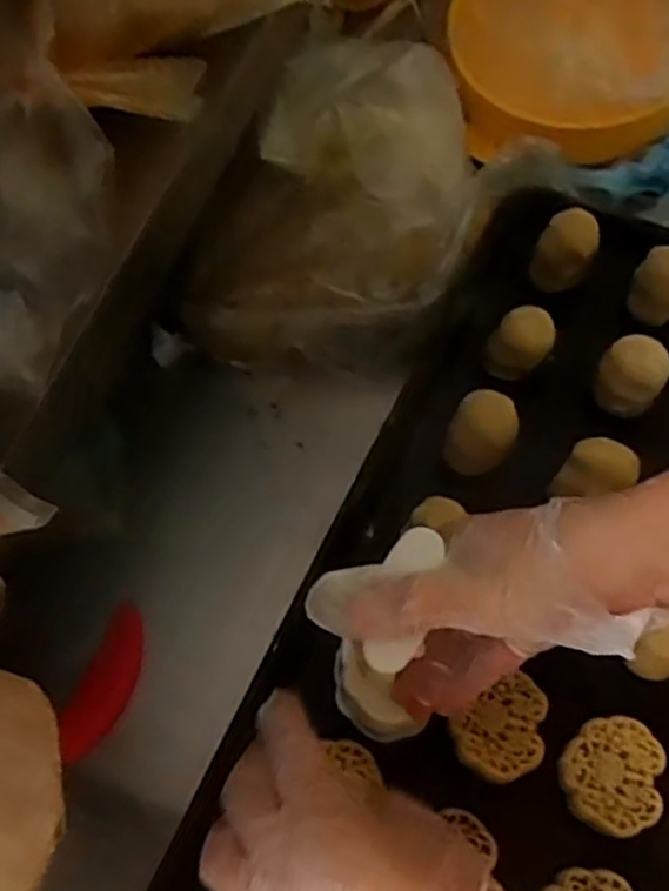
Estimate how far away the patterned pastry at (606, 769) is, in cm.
47.1
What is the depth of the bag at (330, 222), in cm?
65.5
